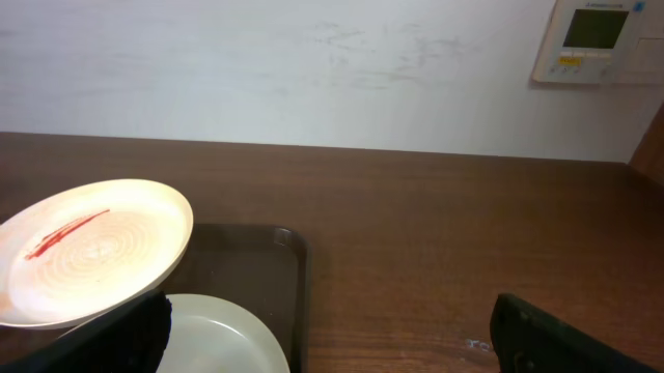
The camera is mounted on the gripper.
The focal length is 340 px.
**For my depth test, please say which of the point at (60,104) and the point at (175,219) is the farther object.
A. the point at (60,104) B. the point at (175,219)**
A

**Please compare the point at (73,220) and the point at (223,338) and say which is nearer to the camera.
A. the point at (73,220) B. the point at (223,338)**
B

**please estimate depth for the point at (164,221)
A. 152.1 cm B. 74.8 cm C. 309.5 cm D. 36.8 cm**
D

**Any idea how far the point at (175,219) is from the point at (528,271)?
A. 117.3 cm B. 56.0 cm C. 38.7 cm D. 81.0 cm**
C

